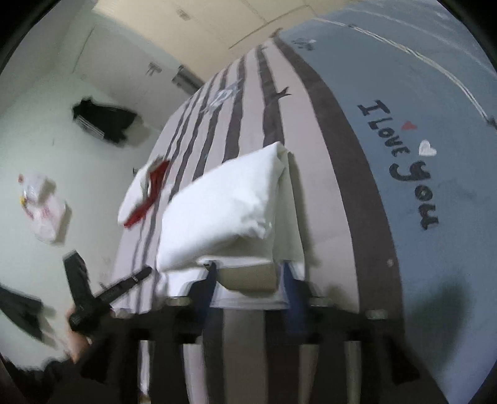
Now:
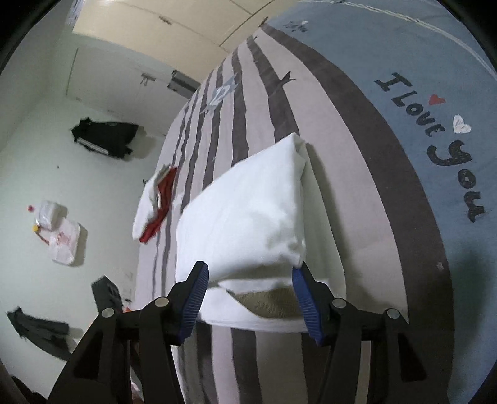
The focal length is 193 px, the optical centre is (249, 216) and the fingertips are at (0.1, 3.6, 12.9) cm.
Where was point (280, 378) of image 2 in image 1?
[242, 355]
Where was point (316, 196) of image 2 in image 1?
[288, 196]
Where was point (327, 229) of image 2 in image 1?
[295, 222]
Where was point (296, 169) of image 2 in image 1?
[274, 171]
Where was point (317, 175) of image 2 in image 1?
[292, 179]
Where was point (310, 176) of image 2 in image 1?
[286, 180]
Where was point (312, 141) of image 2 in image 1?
[293, 150]
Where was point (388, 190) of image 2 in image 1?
[350, 196]
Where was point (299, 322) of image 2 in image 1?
[264, 300]
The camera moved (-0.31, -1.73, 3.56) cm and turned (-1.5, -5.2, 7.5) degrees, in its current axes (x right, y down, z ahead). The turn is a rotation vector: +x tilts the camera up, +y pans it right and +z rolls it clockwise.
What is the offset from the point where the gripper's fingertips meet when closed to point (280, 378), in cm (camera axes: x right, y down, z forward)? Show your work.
Same point in image 1: (242, 355)
Lens distortion: too large to triangulate
Estimated depth ≈ 14.7 cm
Right of the camera ≈ 3.3 cm
Down from the camera ≈ 17.0 cm
Offset = (right, down, depth) - fingertips = (3.3, 17.0, 14.7) - (0.1, 3.6, 12.9) = (3.2, 13.4, 1.8) cm
Would the fingertips close on that exact spot? no
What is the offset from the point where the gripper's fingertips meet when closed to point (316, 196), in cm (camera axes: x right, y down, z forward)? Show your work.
Same point in image 1: (288, 196)
Lens distortion: too large to triangulate
Estimated depth ≈ 18.1 cm
Right of the camera ≈ 6.6 cm
Down from the camera ≈ -2.0 cm
Offset = (right, down, depth) - fingertips = (6.6, -2.0, 18.1) - (0.1, 3.6, 12.9) = (6.5, -5.6, 5.2) cm
Would the fingertips close on that exact spot? no
